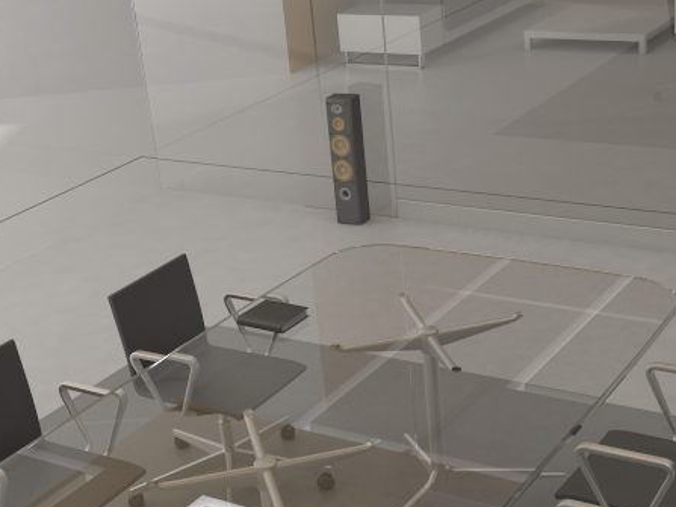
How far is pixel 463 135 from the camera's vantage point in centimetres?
699

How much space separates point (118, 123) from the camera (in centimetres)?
794

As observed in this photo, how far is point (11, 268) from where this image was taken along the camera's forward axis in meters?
7.25

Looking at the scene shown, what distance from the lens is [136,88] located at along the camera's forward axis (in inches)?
317

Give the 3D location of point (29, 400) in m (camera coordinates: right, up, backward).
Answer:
(-1.01, -0.48, -4.34)

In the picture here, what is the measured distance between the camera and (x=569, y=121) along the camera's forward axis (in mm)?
6639

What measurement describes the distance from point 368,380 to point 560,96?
10.0ft

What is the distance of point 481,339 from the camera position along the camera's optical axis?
13.6ft

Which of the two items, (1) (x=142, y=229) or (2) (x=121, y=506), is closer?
(2) (x=121, y=506)

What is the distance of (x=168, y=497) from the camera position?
345 cm

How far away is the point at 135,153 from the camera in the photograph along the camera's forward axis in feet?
26.6

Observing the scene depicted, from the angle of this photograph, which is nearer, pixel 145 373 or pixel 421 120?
pixel 145 373

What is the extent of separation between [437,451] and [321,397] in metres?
0.49

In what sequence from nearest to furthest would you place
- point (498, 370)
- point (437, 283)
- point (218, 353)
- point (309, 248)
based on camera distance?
point (498, 370)
point (218, 353)
point (437, 283)
point (309, 248)

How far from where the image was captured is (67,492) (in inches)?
138

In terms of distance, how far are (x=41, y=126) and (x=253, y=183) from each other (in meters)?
1.27

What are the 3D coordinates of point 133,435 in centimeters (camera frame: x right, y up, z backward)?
(-58, -52, -378)

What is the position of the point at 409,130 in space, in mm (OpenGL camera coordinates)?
(376, 648, -7164)

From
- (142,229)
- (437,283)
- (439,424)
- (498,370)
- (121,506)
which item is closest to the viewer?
(121,506)

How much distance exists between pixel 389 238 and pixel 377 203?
0.38 m

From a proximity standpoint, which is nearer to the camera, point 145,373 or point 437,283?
point 145,373

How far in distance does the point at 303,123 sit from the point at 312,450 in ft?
13.6

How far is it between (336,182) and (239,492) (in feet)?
13.2
